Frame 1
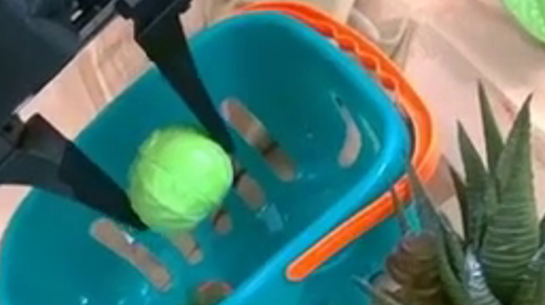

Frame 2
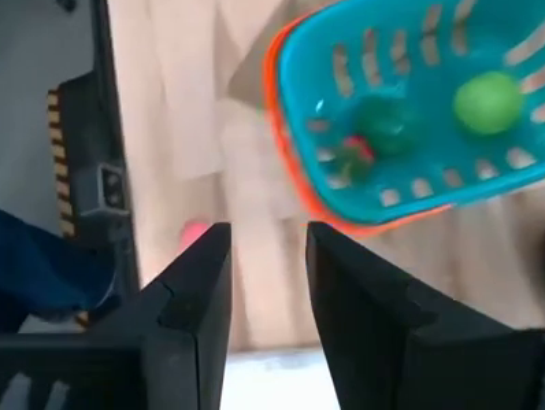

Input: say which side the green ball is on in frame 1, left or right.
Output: Left.
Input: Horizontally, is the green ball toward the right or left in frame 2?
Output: Right.
